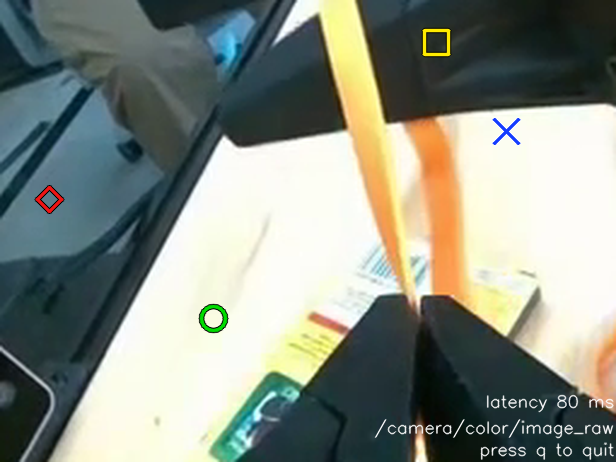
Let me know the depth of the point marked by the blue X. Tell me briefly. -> Roughly 0.317m.
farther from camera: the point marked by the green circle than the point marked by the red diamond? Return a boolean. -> false
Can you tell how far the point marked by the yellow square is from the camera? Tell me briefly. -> 0.134m.
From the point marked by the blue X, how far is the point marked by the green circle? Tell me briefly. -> Somewhere around 0.141m.
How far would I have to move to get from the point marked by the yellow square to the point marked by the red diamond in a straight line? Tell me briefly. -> 1.941m or so.
